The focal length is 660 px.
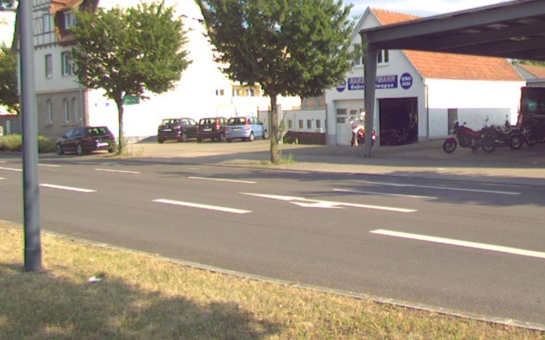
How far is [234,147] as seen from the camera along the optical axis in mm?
38118

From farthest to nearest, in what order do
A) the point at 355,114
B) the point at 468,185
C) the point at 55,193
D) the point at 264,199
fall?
the point at 355,114 → the point at 55,193 → the point at 468,185 → the point at 264,199

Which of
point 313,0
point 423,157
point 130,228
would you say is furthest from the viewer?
point 423,157

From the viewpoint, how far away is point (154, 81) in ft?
103

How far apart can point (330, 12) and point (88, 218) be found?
14032mm

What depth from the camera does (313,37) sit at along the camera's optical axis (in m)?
21.7

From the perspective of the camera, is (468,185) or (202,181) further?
(202,181)

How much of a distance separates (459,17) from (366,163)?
6.01 meters

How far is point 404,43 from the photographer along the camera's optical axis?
26.1 m

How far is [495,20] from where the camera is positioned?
66.5 ft

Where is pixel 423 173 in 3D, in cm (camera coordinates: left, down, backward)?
(-439, 12, -1876)

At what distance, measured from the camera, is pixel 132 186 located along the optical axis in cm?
1785

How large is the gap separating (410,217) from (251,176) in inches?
407

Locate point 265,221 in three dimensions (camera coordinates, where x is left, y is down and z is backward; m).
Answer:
(0.07, 0.77, -10.35)

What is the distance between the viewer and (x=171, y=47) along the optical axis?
31.2 meters

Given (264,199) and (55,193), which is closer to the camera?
(264,199)

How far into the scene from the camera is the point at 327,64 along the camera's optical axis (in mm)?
23744

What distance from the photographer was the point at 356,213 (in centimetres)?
1109

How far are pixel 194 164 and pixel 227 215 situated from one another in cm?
1620

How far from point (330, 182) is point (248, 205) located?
5168mm

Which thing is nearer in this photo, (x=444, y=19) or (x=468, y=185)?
(x=468, y=185)

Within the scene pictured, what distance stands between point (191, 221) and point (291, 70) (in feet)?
44.5

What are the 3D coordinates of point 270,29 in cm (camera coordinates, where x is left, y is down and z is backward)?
(6, -471, -2291)
